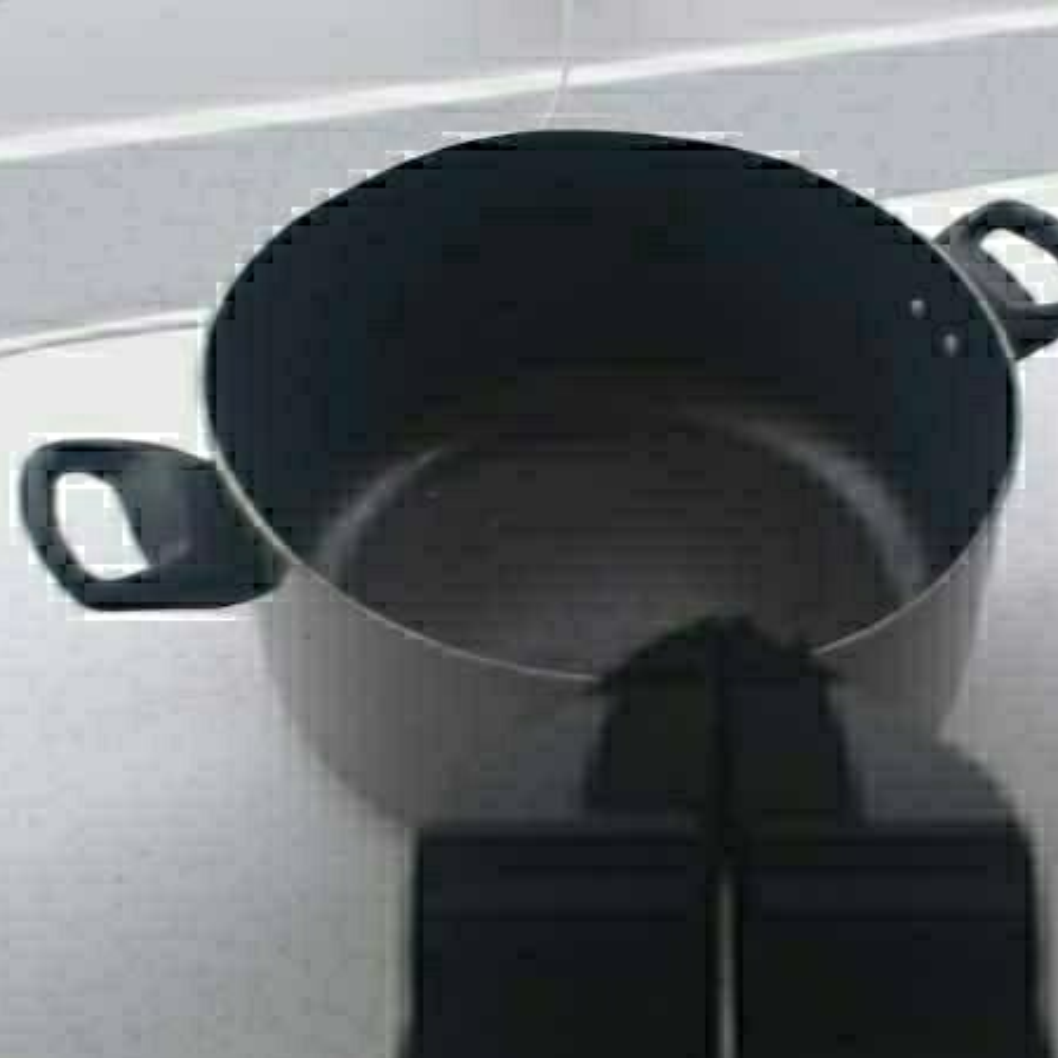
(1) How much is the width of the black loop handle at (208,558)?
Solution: Around 6.4 cm across.
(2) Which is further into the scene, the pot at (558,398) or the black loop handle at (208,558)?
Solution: The pot, it's more distant.
